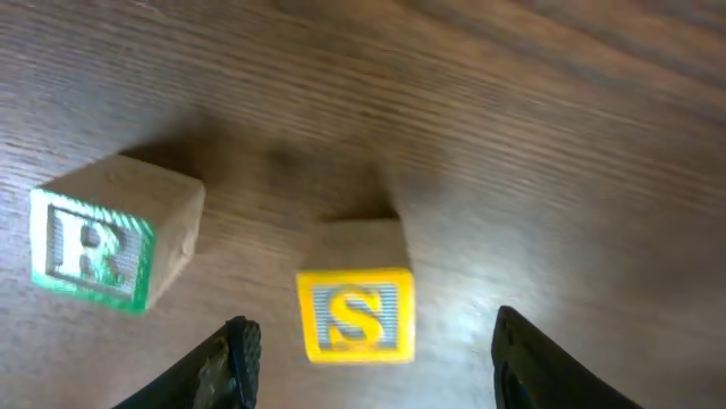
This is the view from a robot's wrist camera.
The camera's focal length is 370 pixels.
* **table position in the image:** column 567, row 126
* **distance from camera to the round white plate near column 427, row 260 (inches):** not in view
